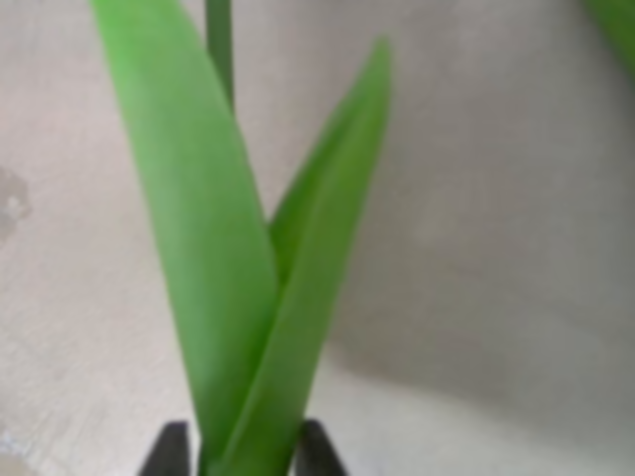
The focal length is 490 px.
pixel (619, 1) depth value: 0.097m
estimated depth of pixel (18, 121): 0.132m
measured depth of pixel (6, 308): 0.138m
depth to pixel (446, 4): 0.112m
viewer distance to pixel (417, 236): 0.119m
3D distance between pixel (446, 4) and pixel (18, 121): 0.121m
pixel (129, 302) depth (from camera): 0.132m
